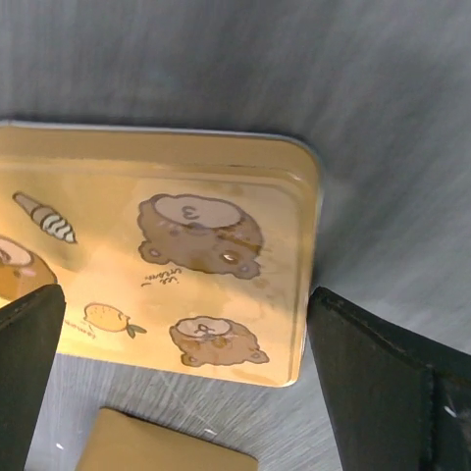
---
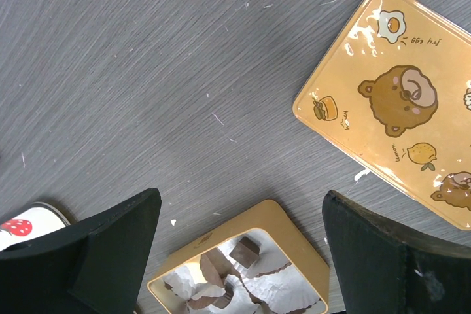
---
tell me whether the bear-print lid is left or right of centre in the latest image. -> Right.
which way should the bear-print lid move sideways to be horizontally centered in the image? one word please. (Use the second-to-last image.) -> Right.
